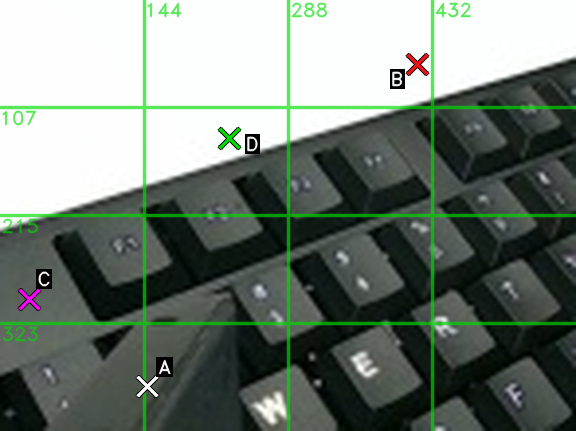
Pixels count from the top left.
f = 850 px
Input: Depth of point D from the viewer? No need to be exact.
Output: about 21 cm
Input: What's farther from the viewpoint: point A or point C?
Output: point C
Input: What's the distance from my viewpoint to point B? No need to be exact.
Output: about 24 cm
